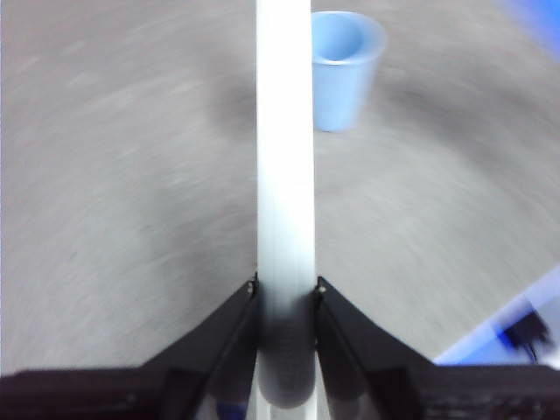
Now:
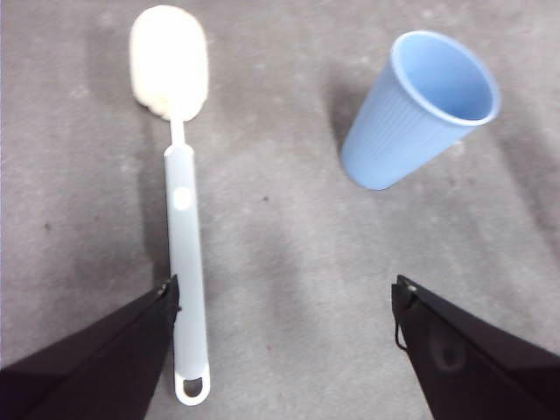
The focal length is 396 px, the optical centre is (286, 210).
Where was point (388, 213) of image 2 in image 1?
[354, 140]
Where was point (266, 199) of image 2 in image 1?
hidden
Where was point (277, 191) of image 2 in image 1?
hidden
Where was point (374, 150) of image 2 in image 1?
[320, 101]
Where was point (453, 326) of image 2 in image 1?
on the gripper
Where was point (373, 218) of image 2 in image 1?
[344, 147]
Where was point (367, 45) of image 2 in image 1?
hidden
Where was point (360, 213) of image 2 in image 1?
[333, 147]
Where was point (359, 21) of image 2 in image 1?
hidden
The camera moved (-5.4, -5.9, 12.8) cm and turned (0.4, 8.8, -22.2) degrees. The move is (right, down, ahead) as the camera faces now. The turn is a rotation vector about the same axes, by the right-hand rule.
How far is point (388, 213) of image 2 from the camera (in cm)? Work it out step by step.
In image 1: (354, 140)
Lens distortion: small
Without the rotation = (354, 140) rotated by (-0.4, -8.8, 22.2) degrees = (314, 163)
Disparity in x = 314 - 388 = -74 px
Pixels from centre = 314 - 286 = 28 px
Depth = (focal length × move right - pixels from centre × move ahead) / disparity = (396 × (-5.4) - 28 × 12.8) / (-74) = (-2138.4 - 358.4) / (-74) = -2496.8 / (-74) = 33.7 cm
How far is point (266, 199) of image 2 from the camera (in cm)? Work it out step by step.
In image 1: hidden, so can't triangulate
Depth by eye ≈ 30.8 cm
